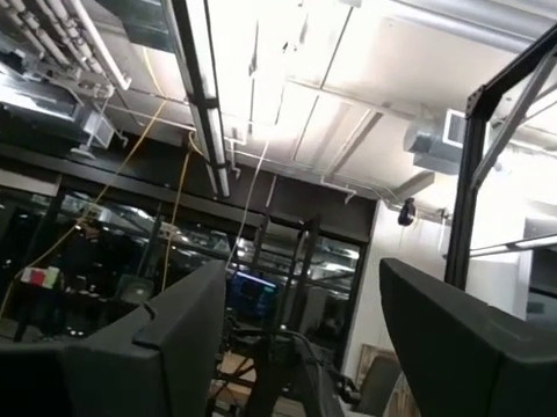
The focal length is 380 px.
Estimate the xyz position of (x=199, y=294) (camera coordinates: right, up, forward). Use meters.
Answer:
(-0.017, -0.019, 0.080)

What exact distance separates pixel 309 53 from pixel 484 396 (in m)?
3.042

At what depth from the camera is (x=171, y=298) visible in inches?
3.05

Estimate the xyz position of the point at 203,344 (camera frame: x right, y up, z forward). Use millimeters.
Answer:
(-16, -30, 82)

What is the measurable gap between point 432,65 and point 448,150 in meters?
0.687

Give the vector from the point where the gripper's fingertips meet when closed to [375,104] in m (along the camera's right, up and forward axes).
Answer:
(0.814, 0.904, 3.105)

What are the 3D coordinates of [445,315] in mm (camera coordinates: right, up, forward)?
(33, -21, 74)

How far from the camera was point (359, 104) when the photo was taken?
3233 millimetres

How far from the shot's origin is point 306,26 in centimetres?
258.6

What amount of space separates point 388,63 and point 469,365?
3001 millimetres

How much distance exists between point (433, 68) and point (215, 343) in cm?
303.2

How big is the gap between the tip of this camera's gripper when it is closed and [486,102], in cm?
90.8

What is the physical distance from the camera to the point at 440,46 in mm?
2501

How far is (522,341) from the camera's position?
0.061 m

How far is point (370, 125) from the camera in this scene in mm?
3531

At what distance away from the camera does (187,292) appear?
8.1cm

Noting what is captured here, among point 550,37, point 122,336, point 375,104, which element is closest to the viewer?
point 122,336

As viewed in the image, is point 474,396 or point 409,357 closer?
point 474,396

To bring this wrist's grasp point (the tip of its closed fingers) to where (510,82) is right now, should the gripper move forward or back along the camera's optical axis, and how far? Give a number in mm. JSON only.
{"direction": "forward", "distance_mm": 673}

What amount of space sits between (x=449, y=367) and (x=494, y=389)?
0.012 meters

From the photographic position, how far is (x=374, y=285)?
5.032 m

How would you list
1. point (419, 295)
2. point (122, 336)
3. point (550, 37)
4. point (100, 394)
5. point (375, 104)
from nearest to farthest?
point (100, 394) → point (122, 336) → point (419, 295) → point (550, 37) → point (375, 104)

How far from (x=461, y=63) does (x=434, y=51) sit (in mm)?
213

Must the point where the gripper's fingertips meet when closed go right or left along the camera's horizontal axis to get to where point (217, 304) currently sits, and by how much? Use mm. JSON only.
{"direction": "left", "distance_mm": 23}

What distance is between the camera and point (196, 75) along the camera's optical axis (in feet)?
6.933

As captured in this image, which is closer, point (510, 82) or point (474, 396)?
point (474, 396)

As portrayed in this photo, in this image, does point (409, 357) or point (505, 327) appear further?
point (409, 357)
